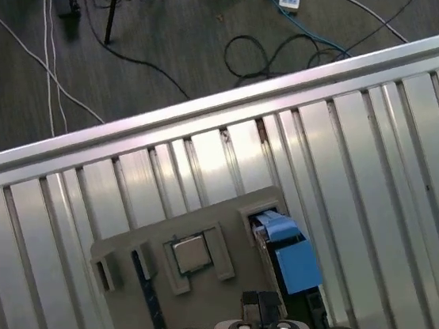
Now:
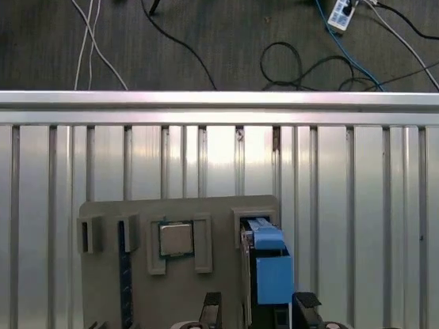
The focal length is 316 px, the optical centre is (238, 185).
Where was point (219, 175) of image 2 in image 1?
[216, 181]
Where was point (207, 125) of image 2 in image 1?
[191, 135]
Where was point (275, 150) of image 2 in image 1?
[263, 141]
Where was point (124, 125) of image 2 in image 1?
[111, 157]
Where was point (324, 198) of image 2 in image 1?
[323, 175]
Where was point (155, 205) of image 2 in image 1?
[162, 226]
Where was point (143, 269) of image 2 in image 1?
[167, 291]
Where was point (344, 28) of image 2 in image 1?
[296, 5]
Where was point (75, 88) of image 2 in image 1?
[53, 134]
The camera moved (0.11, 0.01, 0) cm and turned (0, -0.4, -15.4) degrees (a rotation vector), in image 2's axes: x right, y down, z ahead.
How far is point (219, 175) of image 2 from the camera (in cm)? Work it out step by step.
Match in image 1: (216, 181)
Lens distortion: small
Without the rotation = (216, 181) rotated by (0, 0.4, 15.4) degrees = (220, 176)
Parallax in x = 220 − 219 = 1 px, too small to triangulate
Estimated depth ≈ 33.9 cm
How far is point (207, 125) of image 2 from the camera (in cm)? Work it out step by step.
Match in image 1: (191, 135)
Lens distortion: small
Without the rotation = (191, 135) rotated by (0, 0.4, 15.4) degrees = (208, 125)
Parallax in x = 208 − 207 = 1 px, too small to triangulate
Estimated depth ≈ 34.1 cm
